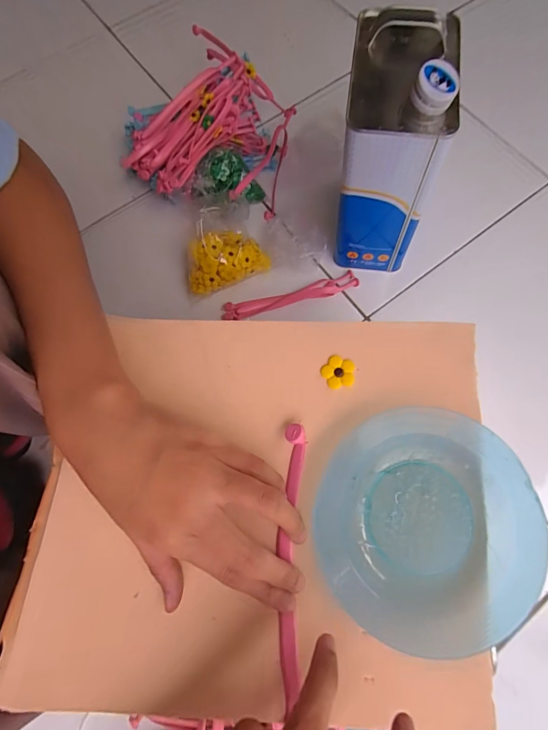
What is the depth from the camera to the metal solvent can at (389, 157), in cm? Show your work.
Edge pixels: (412, 8), (389, 272)
Real size across the line of sight ~ 33.6 cm
Apparent size = sqrt((412 - 389)**2 + (272 - 8)**2) = 265 px
Focal length ~ 370 px
Distance from the camera = focal length * real size / apparent size = 370 * 33.6 / 265 = 46.9 cm
